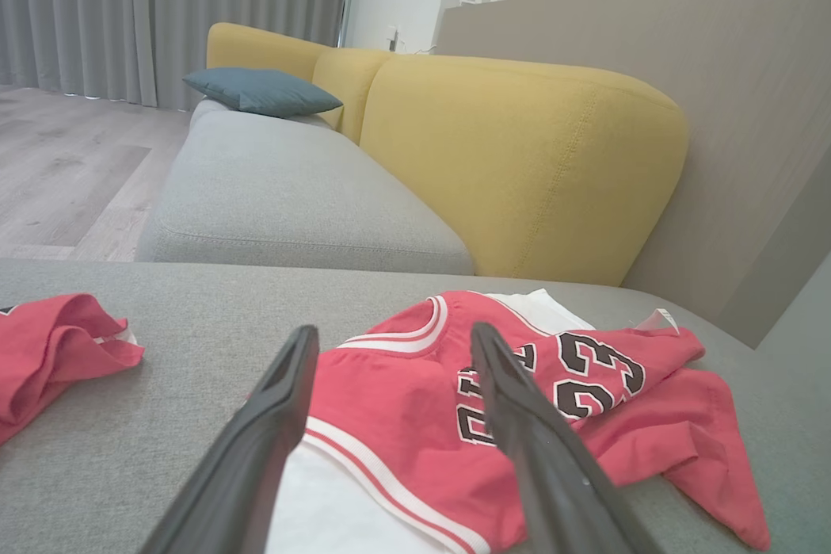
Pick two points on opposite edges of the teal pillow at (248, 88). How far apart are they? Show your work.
Actual span ≈ 66.1 cm
Endpoints: (183, 77), (342, 104)
Span in pixels = √((342 − 183)² + (104 − 77)²) = 161 px
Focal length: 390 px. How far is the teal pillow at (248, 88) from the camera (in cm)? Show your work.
Distance from the camera = focal length × actual span / span in pixels = 390 × 66.1 / 161 = 160.1 cm
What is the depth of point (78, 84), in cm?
277.9
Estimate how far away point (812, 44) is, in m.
0.543
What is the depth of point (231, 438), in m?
0.071
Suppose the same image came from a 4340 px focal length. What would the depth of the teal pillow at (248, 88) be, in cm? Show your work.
Distance from the camera = focal length × actual span / span in pixels = 4340 × 66.1 / 161 = 1781.8 cm
